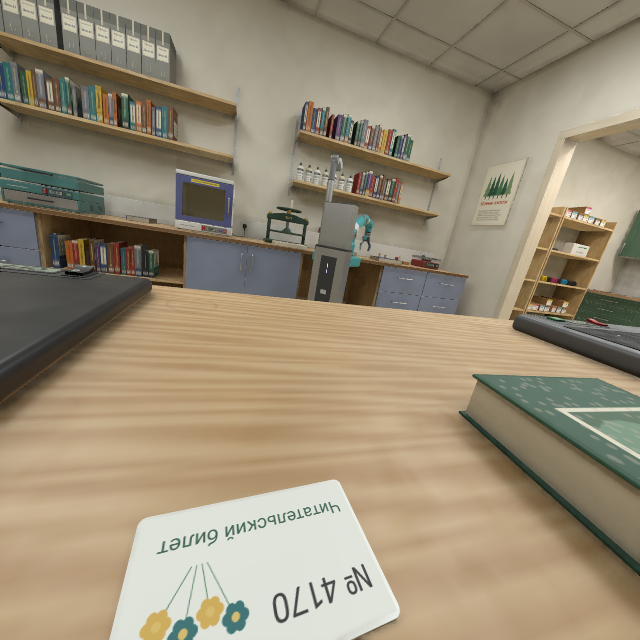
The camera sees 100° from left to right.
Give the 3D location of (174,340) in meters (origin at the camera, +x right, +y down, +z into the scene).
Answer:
(-0.139, 0.020, 0.257)

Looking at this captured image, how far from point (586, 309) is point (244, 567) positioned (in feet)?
20.038

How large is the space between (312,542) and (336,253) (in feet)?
6.129

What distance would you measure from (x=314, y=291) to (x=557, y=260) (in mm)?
4139

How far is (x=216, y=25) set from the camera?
2175 mm

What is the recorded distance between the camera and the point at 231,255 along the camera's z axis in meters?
2.150

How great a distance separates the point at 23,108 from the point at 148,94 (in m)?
0.834

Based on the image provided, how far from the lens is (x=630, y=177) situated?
12.651 feet

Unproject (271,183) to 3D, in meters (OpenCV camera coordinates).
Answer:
(-0.479, -1.347, 2.650)

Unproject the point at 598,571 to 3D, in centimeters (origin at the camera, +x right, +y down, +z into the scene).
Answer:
(12.0, 10.8, 11.5)

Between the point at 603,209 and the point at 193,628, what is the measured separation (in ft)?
19.412

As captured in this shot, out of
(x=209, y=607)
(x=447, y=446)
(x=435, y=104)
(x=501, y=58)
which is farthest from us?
(x=435, y=104)

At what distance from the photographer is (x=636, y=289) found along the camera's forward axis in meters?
4.246

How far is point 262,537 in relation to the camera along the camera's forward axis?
105 millimetres

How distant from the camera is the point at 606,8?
1.836 meters

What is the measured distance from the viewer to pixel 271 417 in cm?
17.5

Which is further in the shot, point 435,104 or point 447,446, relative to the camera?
point 435,104

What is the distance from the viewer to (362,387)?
23.1 cm

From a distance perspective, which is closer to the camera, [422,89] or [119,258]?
[119,258]

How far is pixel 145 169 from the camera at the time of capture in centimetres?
235.2

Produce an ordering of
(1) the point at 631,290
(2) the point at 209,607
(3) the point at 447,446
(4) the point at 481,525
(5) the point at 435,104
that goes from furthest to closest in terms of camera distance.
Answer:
(1) the point at 631,290 > (5) the point at 435,104 > (3) the point at 447,446 > (4) the point at 481,525 > (2) the point at 209,607

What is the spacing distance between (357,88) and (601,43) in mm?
1871

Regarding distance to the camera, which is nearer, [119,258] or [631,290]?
[119,258]
